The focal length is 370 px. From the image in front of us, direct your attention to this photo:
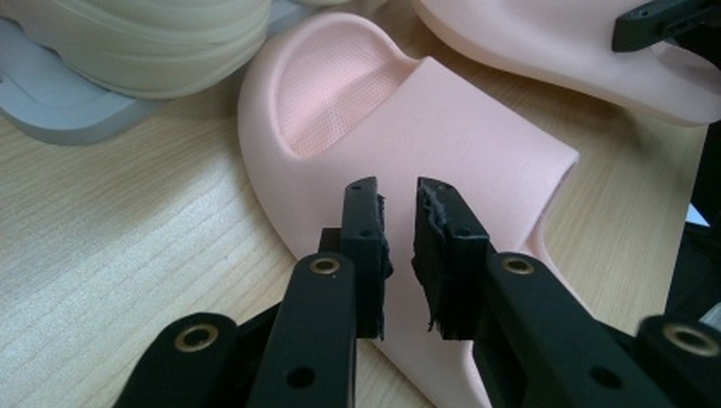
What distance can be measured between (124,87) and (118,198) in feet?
0.141

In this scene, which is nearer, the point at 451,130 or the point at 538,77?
the point at 451,130

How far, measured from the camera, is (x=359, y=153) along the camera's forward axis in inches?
5.34

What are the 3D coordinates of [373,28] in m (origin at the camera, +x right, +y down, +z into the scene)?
(0.006, -0.084, 0.176)

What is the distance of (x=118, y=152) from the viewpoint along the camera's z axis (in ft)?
0.495

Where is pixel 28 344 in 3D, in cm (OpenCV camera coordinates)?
(-10.9, 4.6, 12.0)

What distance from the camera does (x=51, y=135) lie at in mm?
138

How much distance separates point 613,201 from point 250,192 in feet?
0.865

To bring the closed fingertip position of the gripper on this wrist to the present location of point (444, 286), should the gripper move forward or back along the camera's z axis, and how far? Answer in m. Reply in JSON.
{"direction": "back", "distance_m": 0.031}

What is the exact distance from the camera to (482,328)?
0.077m

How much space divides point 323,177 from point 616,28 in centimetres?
19.4

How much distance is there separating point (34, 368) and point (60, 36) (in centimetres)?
11.1

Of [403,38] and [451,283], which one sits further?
[403,38]

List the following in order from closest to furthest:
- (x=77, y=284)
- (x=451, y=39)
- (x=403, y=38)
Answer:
(x=77, y=284), (x=451, y=39), (x=403, y=38)

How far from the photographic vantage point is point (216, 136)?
17.0 centimetres

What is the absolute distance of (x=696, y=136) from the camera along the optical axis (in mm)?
372

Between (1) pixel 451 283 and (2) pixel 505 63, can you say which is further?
(2) pixel 505 63

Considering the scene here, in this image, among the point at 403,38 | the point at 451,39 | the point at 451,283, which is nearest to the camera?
the point at 451,283

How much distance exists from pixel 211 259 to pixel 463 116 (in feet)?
0.376

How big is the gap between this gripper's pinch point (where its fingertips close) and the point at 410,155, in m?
0.029

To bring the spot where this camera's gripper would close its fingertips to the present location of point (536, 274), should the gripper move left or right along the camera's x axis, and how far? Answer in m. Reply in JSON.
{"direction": "right", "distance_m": 0.024}

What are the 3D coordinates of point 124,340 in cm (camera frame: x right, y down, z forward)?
(-8.4, 4.9, 13.0)

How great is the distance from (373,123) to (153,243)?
98 mm

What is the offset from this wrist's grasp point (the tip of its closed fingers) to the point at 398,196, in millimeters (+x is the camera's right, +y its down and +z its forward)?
(2, -4, 8)

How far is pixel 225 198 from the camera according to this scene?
162mm

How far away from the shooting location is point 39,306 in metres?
0.124

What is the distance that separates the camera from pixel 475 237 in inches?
3.01
